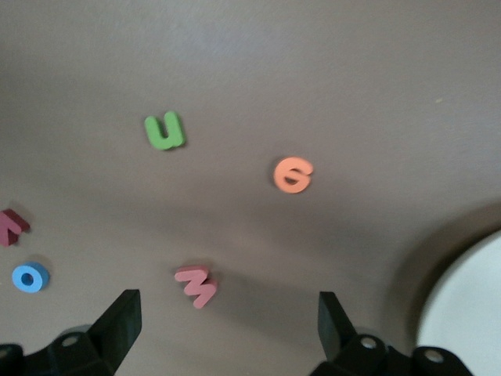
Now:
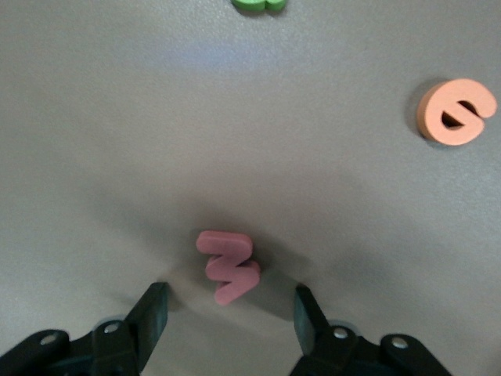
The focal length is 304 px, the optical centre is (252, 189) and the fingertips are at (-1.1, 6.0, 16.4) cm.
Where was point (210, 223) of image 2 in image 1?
[179, 263]
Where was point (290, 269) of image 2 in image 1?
[235, 280]
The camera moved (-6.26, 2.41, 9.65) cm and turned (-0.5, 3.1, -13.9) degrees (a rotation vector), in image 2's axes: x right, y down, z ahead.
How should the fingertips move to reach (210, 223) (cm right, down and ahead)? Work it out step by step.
Same point in image 1: (179, 263)
Lens distortion: small
With the camera's turn undone = (179, 263) rotated by (0.5, -3.1, 13.9) degrees = (146, 239)
Shift in x = 146 - 210 = -64 px
Pixels from centre = 146 - 252 = -106 px
Depth = (focal length × move right - pixels from centre × move ahead) / shift = (304 × (-6.26) - (-106) × 9.65) / (-64) = (-1903.04 - (-1022.9)) / (-64) = -880.14 / (-64) = 13.8 cm
Right of the camera = (x - centre x) × depth / focal length = (210 - 252) × 13.8 / 304 = -1.9 cm
Down from the camera = (y - centre y) × depth / focal length = (223 - 189) × 13.8 / 304 = 1.5 cm
Offset = (right, down, depth) - fingertips = (-1.9, 1.5, 13.8) - (-1.1, 6.0, 16.4) = (-0.8, -4.5, -2.6) cm
If I closed now, would that point be between the fingertips? no
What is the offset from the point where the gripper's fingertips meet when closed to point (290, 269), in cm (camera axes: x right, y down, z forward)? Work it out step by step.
Same point in image 1: (235, 280)
Lens distortion: small
With the camera's turn undone = (235, 280) rotated by (0.5, -3.1, 13.9) degrees = (197, 269)
Shift in x = 197 - 290 = -93 px
Pixels from centre = 197 - 252 = -55 px
Depth = (focal length × move right - pixels from centre × move ahead) / shift = (304 × (-6.26) - (-55) × 9.65) / (-93) = (-1903.04 - (-530.75)) / (-93) = -1372.29 / (-93) = 14.8 cm
Right of the camera = (x - centre x) × depth / focal length = (290 - 252) × 14.8 / 304 = 1.8 cm
Down from the camera = (y - centre y) × depth / focal length = (269 - 189) × 14.8 / 304 = 3.9 cm
Offset = (right, down, depth) - fingertips = (1.8, 3.9, 14.8) - (-1.1, 6.0, 16.4) = (2.9, -2.1, -1.6) cm
If I closed now, would that point be between the fingertips? no
